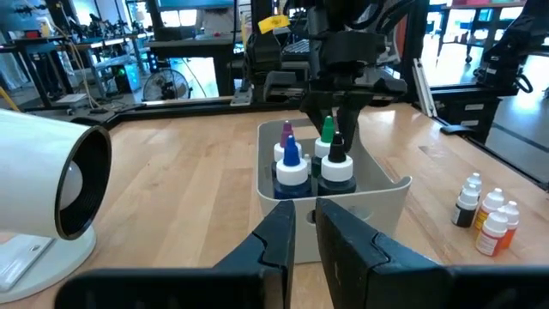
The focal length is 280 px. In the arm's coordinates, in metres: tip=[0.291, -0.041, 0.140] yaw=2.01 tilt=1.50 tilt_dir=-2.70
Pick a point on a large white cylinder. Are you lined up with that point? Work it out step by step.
Large white cylinder: pixel (51, 185)
Where the gripper would land, going straight down: below the image
Error right in the image ≈ -0.186 m
Error up in the image ≈ 0.091 m
Image right, in the arm's axes = (cos(yaw), sin(yaw)) = (cos(2.01), sin(2.01)) = (-0.425, 0.905)
Image up, in the arm's axes = (-sin(yaw), cos(yaw)) = (-0.905, -0.425)
Move = error right × image right + error up × image up = -0.186 × (-0.425, 0.905) + 0.091 × (-0.905, -0.425) = (-0.003, -0.207) m
Goal = tip + move = (0.291, -0.041) + (-0.003, -0.207) = (0.288, -0.248) m
Distance to move = √((-0.003)² + (-0.207)²) = 0.207 m
Lined up (within 0.02 m)? 0.207 ≥ 0.02, so no
